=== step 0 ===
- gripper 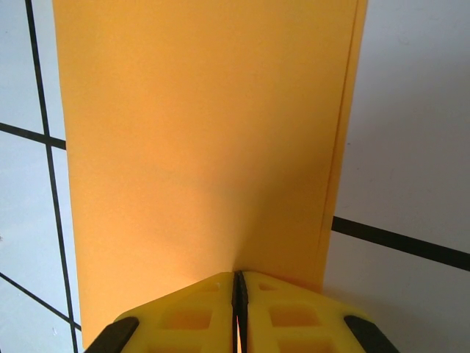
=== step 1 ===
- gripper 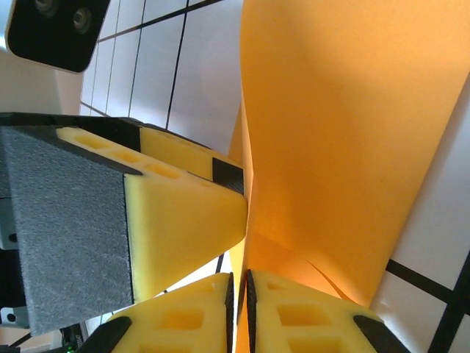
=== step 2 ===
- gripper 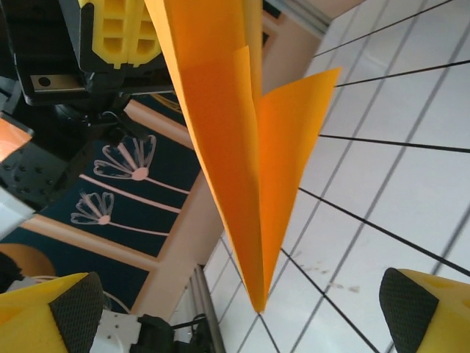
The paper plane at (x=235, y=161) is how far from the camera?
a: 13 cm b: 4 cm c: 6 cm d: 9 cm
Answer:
d
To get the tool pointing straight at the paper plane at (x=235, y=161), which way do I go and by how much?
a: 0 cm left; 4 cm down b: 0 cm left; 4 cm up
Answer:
b
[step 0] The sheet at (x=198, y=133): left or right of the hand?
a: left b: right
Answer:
a
